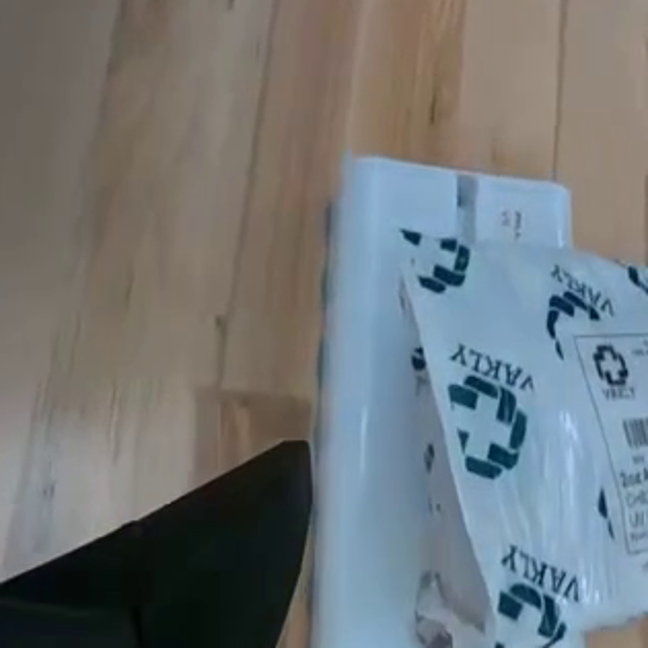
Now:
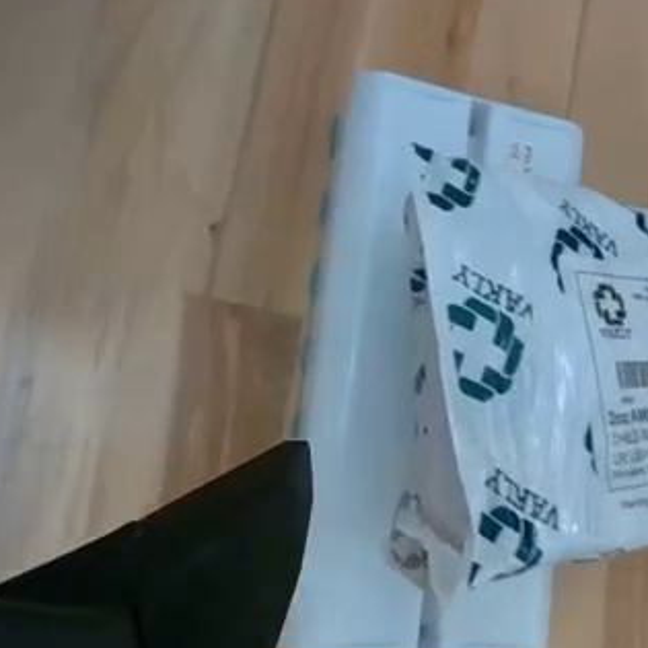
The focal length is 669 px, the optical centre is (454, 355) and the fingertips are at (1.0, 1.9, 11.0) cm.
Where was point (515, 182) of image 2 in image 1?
[505, 254]
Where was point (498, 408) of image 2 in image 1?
[507, 484]
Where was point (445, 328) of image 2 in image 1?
[447, 409]
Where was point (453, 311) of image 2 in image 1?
[454, 391]
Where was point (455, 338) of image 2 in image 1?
[458, 418]
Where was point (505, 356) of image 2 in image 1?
[509, 431]
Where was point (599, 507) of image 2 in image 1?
[620, 572]
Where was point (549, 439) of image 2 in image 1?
[562, 509]
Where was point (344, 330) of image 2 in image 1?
[352, 414]
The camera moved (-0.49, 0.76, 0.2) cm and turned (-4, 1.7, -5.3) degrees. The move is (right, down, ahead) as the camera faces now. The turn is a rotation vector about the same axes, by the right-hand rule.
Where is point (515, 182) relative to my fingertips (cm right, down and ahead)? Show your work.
Same point in image 1: (505, 254)
Lens distortion: small
Corrected for the turn = (505, 254) rotated by (4, -1.7, 5.3) degrees = (497, 210)
Disparity in y = 210 - 182 = 28 px
Pixels from centre = 210 - 355 = -145 px
Depth = (focal length * move down - pixels from centre * move ahead) / disparity = (669 * 0.76 - (-145) * 0.2) / 28 = (508.44 - (-29)) / 28 = 537.44 / 28 = 19.2 cm
Right of the camera = (x - centre x) * depth / focal length = (515 - 454) * 19.2 / 669 = 1.8 cm
Down from the camera = (y - centre y) * depth / focal length = (182 - 355) * 19.2 / 669 = -5.0 cm
From the fingertips = (right, down, depth) - fingertips = (1.8, -5.0, 19.2) - (1.0, 1.9, 11.0) = (0.8, -6.9, 8.2) cm
Would the fingertips close on that exact spot? no
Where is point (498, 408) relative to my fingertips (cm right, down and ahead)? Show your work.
Same point in image 1: (507, 484)
Lens distortion: small
Corrected for the turn = (507, 484) rotated by (4, -1.7, 5.3) degrees = (477, 439)
Disparity in y = 439 - 408 = 31 px
Pixels from centre = 439 - 355 = 84 px
Depth = (focal length * move down - pixels from centre * move ahead) / disparity = (669 * 0.76 - 84 * 0.2) / 31 = (508.44 - 16.8) / 31 = 491.64 / 31 = 15.9 cm
Right of the camera = (x - centre x) * depth / focal length = (498 - 454) * 15.9 / 669 = 1.0 cm
Down from the camera = (y - centre y) * depth / focal length = (408 - 355) * 15.9 / 669 = 1.3 cm
From the fingertips = (right, down, depth) - fingertips = (1.0, 1.3, 15.9) - (1.0, 1.9, 11.0) = (0.0, -0.6, 4.9) cm
Would the fingertips close on that exact spot? no
